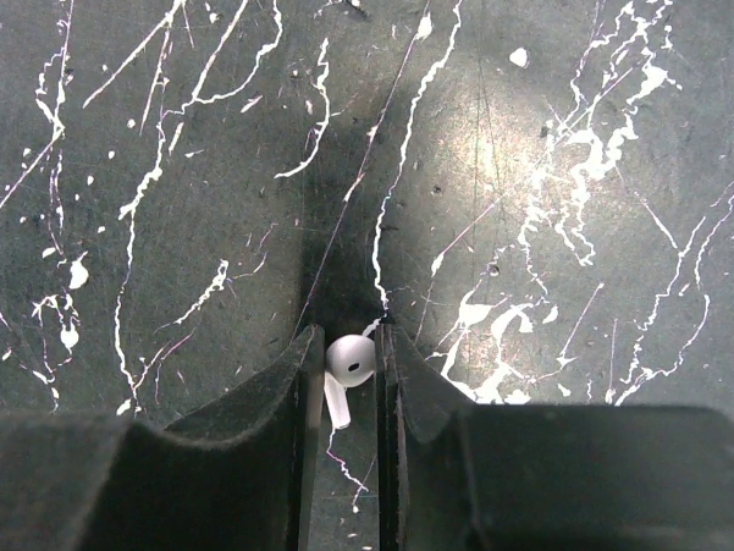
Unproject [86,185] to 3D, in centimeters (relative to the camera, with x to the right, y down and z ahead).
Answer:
(-8.4, -2.7, 14.5)

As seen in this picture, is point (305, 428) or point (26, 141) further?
point (26, 141)

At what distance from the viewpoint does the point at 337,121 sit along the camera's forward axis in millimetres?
136

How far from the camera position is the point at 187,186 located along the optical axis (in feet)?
0.470

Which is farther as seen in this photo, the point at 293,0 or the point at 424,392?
the point at 293,0

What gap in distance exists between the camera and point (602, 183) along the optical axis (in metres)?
0.137

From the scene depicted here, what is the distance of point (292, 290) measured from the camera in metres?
0.150

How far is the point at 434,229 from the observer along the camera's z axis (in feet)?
0.469

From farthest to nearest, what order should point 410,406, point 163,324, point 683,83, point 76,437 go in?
point 163,324
point 683,83
point 410,406
point 76,437

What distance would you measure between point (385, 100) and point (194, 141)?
0.184 feet

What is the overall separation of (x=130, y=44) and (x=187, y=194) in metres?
0.043

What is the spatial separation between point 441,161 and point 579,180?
0.040 m

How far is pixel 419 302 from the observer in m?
0.149

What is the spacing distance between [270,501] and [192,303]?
0.342 ft

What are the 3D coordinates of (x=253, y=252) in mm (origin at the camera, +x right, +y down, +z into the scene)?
(-35, -7, 148)

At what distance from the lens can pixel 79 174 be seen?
14.4cm

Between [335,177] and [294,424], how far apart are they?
79 mm

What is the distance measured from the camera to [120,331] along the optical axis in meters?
0.157

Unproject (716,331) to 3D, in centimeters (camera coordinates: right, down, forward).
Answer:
(11.0, 1.8, 14.7)

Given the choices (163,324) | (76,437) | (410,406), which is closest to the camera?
(76,437)

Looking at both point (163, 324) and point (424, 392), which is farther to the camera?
point (163, 324)

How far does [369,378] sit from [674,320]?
98 mm

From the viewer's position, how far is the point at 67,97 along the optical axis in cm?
13.8
